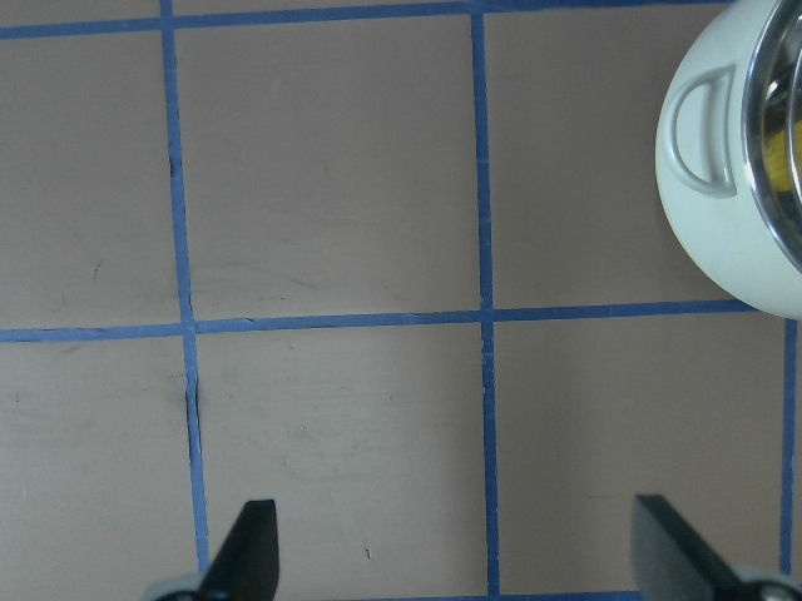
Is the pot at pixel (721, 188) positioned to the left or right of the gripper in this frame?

From what I can see, right.

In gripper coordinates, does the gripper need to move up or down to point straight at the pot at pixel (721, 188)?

The gripper should go up.

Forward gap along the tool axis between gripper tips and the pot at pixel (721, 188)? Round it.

It's 0.18 m.

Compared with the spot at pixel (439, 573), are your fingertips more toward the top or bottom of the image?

The fingertips are closer to the top edge than the spot at pixel (439, 573).

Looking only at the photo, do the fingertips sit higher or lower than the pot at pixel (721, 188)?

In the photo, the fingertips appear lower than the pot at pixel (721, 188).

